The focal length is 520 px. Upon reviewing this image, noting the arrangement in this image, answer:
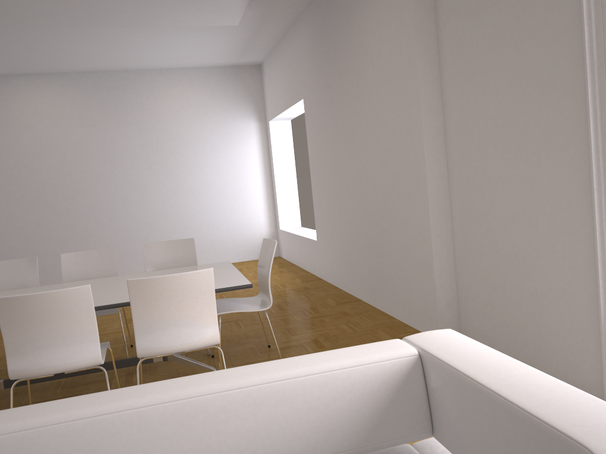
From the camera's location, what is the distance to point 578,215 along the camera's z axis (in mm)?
2845

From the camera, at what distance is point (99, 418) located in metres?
1.31

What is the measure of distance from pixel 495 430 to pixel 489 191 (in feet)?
8.57

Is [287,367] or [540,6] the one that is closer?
[287,367]

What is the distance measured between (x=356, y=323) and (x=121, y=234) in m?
5.48

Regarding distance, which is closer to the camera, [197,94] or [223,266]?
[223,266]

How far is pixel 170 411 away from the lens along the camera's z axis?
4.42 feet

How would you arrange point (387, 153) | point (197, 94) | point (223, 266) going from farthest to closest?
point (197, 94) → point (387, 153) → point (223, 266)

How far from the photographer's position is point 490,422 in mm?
1224

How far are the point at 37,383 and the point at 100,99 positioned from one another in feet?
19.2

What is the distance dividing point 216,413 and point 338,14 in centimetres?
488

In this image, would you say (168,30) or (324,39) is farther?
(168,30)

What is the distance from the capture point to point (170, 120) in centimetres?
909

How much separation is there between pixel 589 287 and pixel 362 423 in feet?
6.41

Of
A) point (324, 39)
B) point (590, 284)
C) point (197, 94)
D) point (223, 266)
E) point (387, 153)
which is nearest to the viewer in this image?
point (590, 284)

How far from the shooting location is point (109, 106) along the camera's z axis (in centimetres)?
882

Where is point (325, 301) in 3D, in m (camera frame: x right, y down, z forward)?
(0.25, 0.95, 5.86)

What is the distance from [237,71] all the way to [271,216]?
268 cm

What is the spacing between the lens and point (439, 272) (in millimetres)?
4107

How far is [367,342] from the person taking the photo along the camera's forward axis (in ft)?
14.1

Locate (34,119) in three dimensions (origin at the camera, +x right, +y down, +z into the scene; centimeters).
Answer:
(-436, -158, 853)

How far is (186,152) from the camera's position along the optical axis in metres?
9.18

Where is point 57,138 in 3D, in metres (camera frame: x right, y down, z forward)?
(-4.04, -1.28, 8.63)
